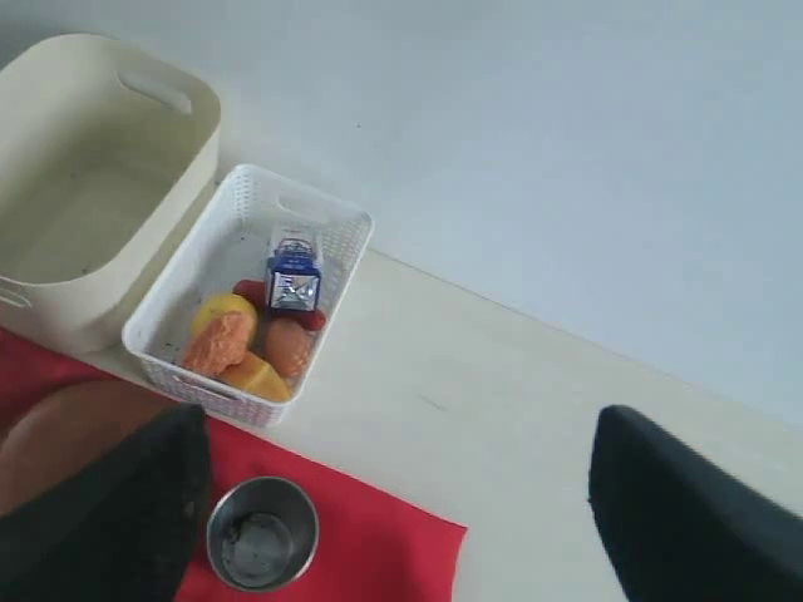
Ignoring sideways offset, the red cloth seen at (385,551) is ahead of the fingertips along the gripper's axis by 293 millimetres.
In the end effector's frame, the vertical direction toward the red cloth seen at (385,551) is down.
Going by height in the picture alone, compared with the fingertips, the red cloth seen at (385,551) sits lower.
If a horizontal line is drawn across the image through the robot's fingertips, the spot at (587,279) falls above it.
